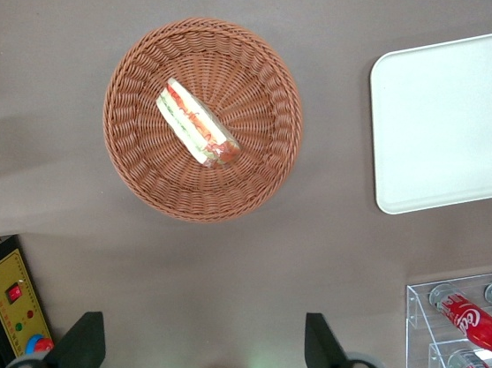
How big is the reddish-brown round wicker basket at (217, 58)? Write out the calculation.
Real size ≈ 29.0 cm
Edge pixels: (202, 18), (202, 221)
Apparent size = 221 - 18 = 203 px
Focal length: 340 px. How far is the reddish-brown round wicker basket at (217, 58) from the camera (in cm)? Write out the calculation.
Distance = focal length · real size / apparent size = 340 · 29.0 / 203 = 48.6 cm
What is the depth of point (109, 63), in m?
0.524
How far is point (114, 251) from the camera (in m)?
0.621
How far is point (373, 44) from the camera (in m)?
0.523
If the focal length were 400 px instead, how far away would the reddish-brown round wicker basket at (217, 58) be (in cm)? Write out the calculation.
Distance = focal length · real size / apparent size = 400 · 29.0 / 203 = 57.1 cm
